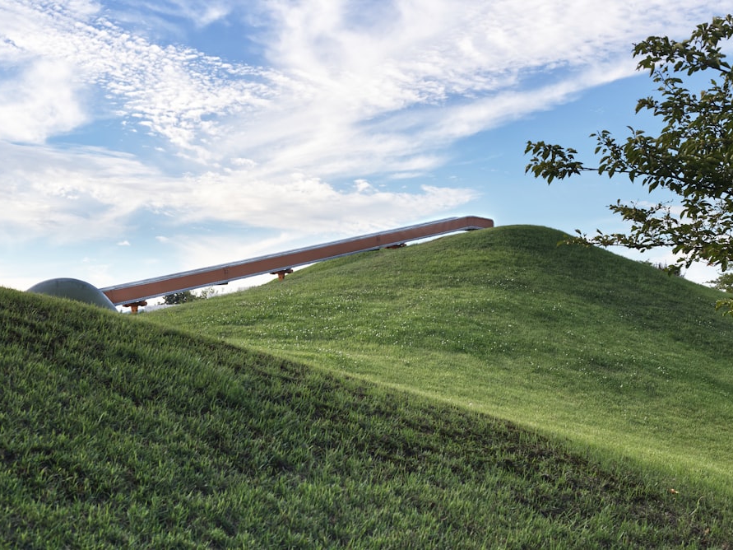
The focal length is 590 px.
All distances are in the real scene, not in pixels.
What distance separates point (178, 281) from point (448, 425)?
26.0 metres

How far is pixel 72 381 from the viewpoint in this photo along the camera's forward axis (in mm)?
6395

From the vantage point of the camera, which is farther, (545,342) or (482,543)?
(545,342)

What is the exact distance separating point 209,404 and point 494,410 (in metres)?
6.97

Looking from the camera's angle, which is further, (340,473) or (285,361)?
(285,361)

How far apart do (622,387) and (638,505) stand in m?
12.0

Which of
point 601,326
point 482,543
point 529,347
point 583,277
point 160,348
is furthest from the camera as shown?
point 583,277

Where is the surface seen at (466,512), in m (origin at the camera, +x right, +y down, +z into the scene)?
(0.99, 2.35, 5.86)

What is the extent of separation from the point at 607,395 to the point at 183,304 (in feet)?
63.8

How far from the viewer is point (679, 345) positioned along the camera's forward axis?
23.8 m

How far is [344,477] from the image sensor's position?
237 inches

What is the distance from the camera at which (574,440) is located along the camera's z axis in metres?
9.12

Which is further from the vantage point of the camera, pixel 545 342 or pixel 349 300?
pixel 349 300

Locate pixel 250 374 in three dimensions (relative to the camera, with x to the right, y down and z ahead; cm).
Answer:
(-154, 132, 793)

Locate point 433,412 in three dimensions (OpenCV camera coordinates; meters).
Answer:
(0.99, 2.00, 8.65)

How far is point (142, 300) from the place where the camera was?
1228 inches

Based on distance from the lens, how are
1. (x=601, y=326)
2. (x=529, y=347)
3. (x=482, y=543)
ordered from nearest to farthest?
(x=482, y=543) < (x=529, y=347) < (x=601, y=326)

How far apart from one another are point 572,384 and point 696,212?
995 cm

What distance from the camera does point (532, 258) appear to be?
32.4m

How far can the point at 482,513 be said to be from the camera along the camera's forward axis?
19.5 feet

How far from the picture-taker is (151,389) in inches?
265

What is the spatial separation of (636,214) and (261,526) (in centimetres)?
736

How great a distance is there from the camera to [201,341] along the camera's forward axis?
8995 millimetres
